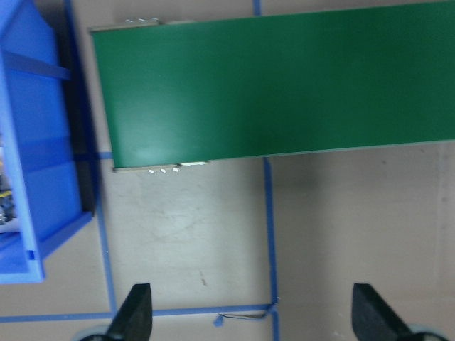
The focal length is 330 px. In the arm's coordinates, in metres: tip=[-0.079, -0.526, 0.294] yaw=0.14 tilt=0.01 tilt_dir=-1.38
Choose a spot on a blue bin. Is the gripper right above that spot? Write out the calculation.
Blue bin: at (38, 165)
Going straight down, the gripper lands at: (239, 186)
Gap right in the picture ≈ -0.222 m
Gap up in the picture ≈ 0.045 m
Picture right, in the arm's axes = (cos(yaw), sin(yaw)) = (cos(0.14), sin(0.14)) = (0.990, 0.140)
Picture up, in the arm's axes = (-sin(yaw), cos(yaw)) = (-0.140, 0.990)
Move = gap right * picture right + gap up * picture up = -0.222 * (0.990, 0.140) + 0.045 * (-0.140, 0.990) = (-0.226, 0.013) m
New position = tip + move = (-0.079, -0.526) + (-0.226, 0.013) = (-0.305, -0.513) m
Length of the move = sqrt((-0.226)^2 + 0.013^2) = 0.226 m
Lined up (within 0.02 m)? 0.226 >= 0.02, so no
